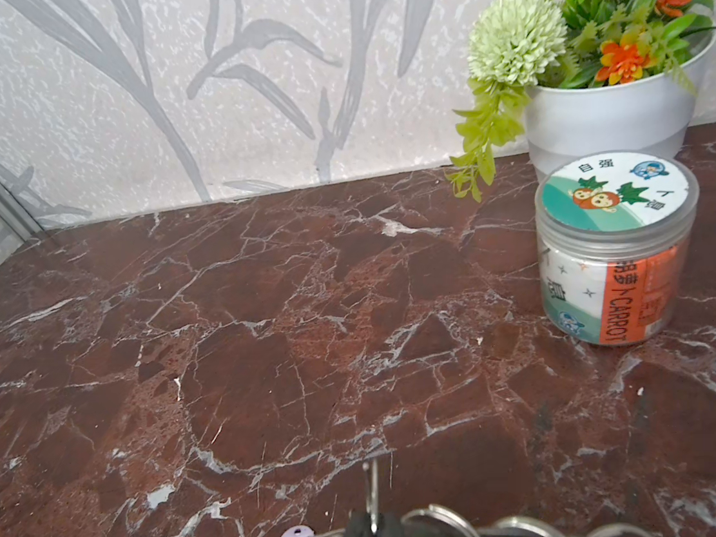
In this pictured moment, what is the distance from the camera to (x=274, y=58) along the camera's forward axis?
52.6 cm

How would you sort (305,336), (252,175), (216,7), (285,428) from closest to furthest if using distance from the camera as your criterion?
(285,428) < (305,336) < (216,7) < (252,175)

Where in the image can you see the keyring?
[374, 484]

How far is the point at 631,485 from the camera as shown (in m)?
0.222

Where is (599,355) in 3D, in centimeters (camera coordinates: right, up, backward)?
(15.8, -5.4, -27.8)

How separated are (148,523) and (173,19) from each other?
19.52 inches

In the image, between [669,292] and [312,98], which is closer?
[669,292]

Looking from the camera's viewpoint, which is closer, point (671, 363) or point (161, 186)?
point (671, 363)

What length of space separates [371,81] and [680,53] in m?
0.313

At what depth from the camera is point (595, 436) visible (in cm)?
24.4

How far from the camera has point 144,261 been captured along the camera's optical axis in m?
0.571

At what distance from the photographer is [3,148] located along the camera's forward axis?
721 mm

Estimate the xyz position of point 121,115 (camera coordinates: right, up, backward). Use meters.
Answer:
(-0.330, 0.200, -0.626)

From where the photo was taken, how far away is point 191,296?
0.478 m

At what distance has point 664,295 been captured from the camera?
254 mm

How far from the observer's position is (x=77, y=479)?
1.136ft

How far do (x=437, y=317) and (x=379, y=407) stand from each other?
0.275 ft

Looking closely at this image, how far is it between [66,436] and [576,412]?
16.29 inches
